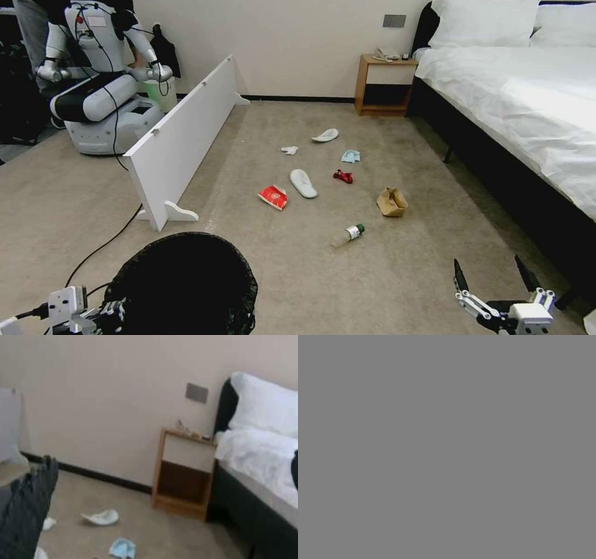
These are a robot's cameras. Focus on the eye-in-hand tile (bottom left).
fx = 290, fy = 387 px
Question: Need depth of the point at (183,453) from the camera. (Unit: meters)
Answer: Approximately 2.064 m.

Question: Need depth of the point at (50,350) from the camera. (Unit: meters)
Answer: Approximately 2.286 m.

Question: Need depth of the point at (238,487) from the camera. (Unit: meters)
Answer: Approximately 1.748 m.

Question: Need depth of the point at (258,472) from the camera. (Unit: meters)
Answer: Approximately 1.352 m.

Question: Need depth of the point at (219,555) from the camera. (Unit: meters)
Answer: Approximately 1.638 m.

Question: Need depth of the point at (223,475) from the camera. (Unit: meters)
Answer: Approximately 2.046 m.

